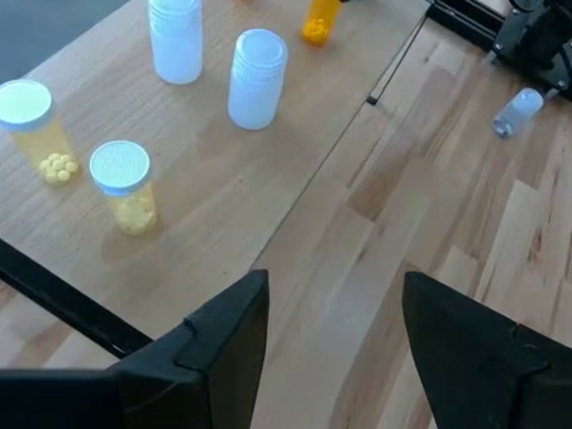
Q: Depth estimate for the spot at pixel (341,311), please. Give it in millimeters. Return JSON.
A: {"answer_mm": 398}
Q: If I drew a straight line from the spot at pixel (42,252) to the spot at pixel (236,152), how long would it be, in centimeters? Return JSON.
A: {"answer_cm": 12.9}
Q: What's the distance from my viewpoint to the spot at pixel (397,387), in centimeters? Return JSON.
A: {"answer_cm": 37.5}
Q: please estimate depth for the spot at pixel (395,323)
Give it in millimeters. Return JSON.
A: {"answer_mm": 402}
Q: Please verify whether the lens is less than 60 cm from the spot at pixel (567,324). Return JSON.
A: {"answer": true}
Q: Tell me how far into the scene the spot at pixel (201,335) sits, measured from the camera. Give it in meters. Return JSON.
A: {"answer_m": 0.069}
